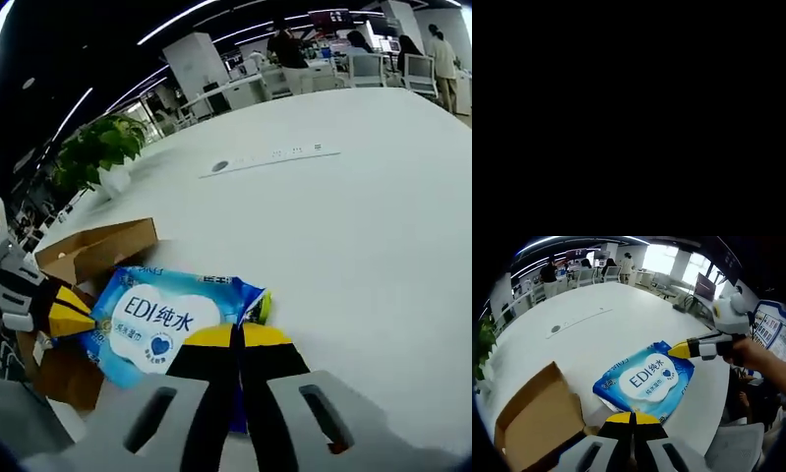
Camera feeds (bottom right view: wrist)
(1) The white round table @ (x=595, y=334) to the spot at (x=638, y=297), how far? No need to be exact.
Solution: 44 centimeters
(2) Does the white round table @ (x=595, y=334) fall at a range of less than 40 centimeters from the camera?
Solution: yes
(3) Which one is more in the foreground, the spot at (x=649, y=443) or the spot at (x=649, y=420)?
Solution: the spot at (x=649, y=443)
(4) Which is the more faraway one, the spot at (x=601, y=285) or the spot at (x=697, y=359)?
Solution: the spot at (x=601, y=285)
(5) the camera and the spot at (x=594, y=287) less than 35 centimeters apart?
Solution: no
